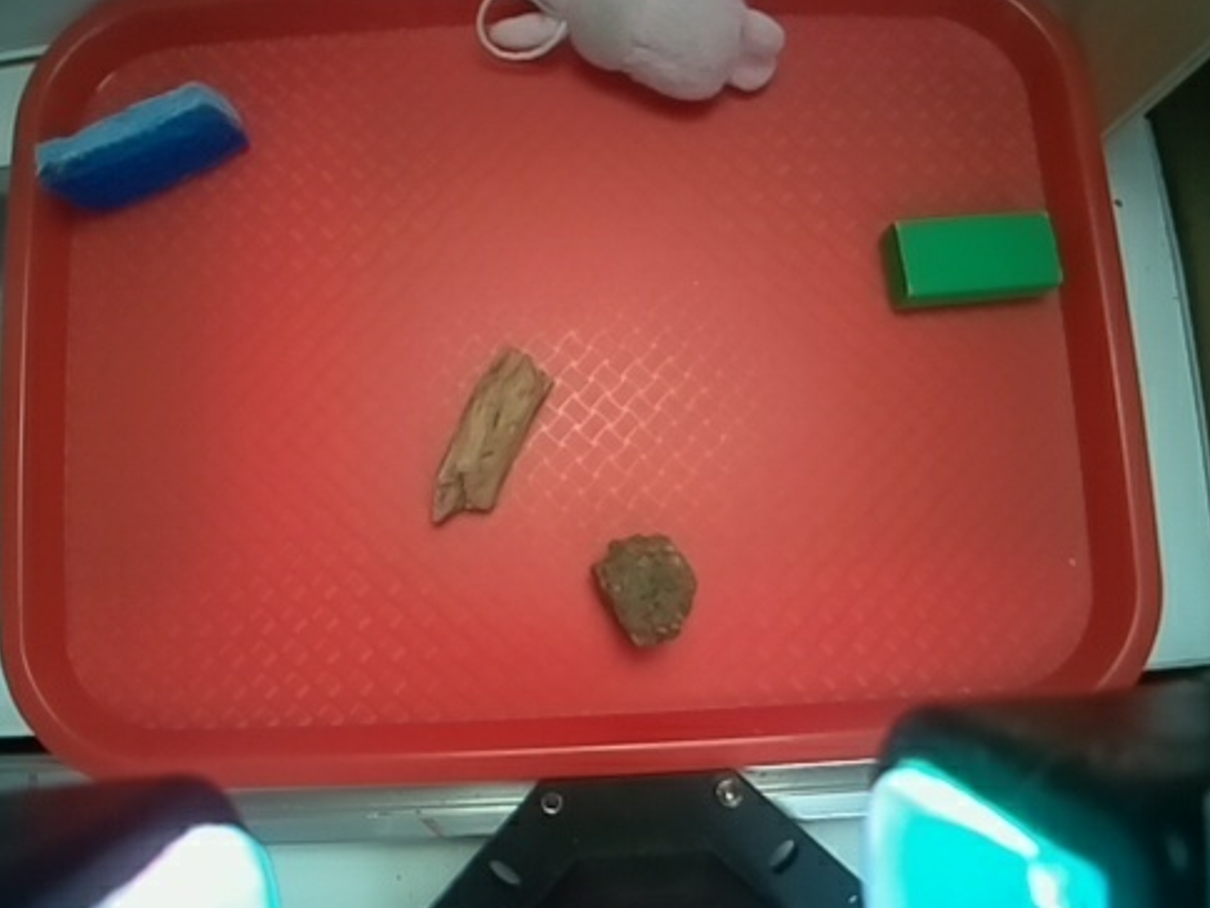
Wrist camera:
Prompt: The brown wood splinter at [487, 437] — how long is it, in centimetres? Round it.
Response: Around 7 cm

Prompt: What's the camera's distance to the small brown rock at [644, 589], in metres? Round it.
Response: Around 0.28 m

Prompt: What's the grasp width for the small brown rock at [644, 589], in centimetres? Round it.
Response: Around 3 cm

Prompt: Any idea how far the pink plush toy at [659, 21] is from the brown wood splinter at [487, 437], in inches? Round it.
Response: Around 6 in

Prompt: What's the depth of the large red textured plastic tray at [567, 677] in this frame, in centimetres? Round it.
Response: Around 29 cm

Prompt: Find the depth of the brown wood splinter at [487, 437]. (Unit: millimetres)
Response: Around 293 mm

